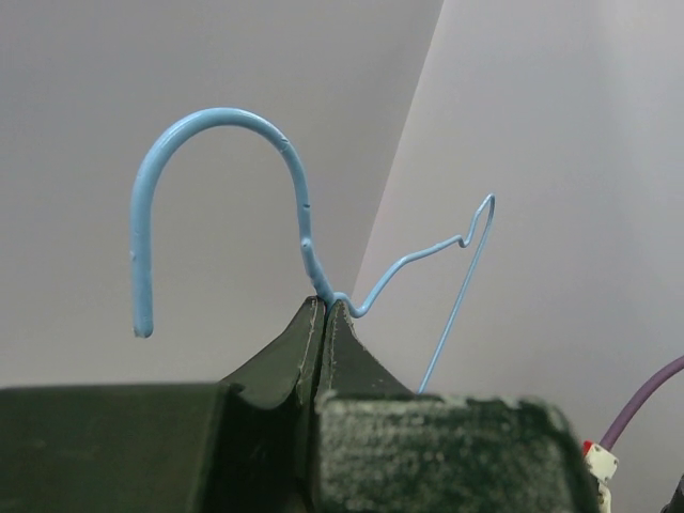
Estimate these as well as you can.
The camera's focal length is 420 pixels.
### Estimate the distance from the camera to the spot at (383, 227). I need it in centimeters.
97 centimeters

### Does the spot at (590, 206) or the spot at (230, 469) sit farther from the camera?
The spot at (590, 206)

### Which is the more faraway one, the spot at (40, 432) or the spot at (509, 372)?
The spot at (509, 372)

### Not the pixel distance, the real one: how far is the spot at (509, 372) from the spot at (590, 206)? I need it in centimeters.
34 centimeters

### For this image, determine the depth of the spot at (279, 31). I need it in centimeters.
58 centimeters

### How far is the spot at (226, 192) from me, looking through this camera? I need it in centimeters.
64 centimeters

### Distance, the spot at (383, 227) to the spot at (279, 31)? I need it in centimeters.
50 centimeters

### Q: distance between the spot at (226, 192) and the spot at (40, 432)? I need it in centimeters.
64 centimeters

